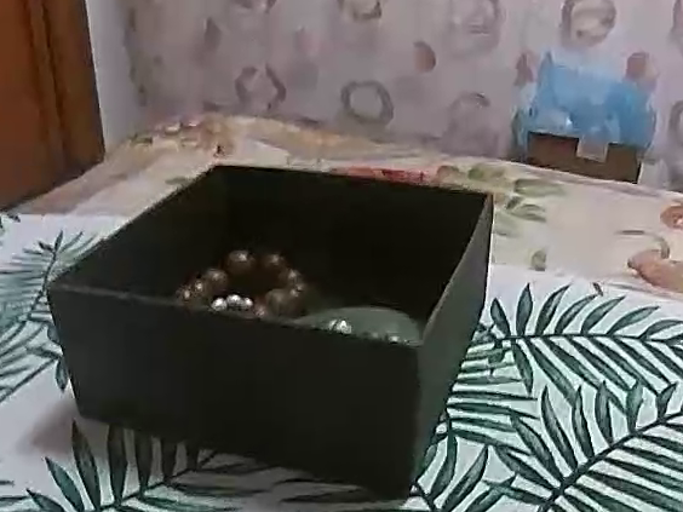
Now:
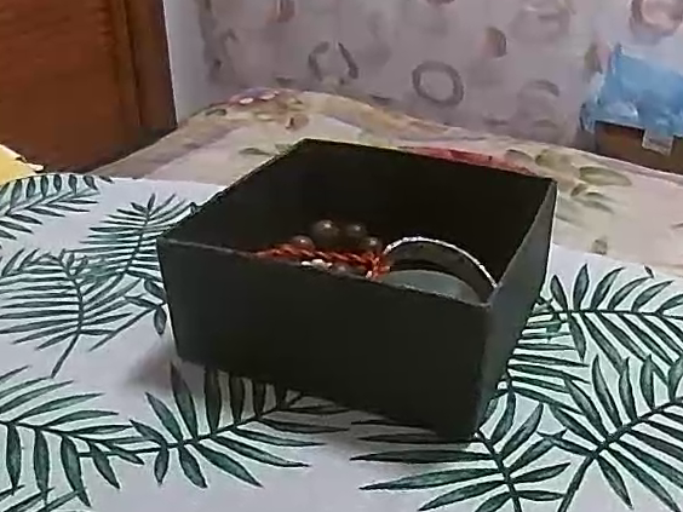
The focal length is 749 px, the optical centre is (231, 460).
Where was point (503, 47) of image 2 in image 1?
[432, 61]
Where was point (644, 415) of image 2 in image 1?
[602, 452]
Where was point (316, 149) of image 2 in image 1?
[229, 175]
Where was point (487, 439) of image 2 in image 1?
[426, 493]
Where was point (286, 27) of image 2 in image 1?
[213, 51]
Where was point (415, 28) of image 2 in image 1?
[343, 46]
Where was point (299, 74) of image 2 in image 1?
[227, 98]
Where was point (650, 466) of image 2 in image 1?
[612, 511]
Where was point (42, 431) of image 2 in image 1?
out of view
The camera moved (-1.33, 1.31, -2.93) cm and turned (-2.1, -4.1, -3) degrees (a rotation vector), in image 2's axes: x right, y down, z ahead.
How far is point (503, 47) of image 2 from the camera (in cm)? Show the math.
In image 1: (432, 61)
Lens distortion: too large to triangulate
Depth by eye ≈ 176.1 cm
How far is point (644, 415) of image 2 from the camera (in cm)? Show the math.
In image 1: (602, 452)
Lens distortion: too large to triangulate
Depth by eye ≈ 25.7 cm
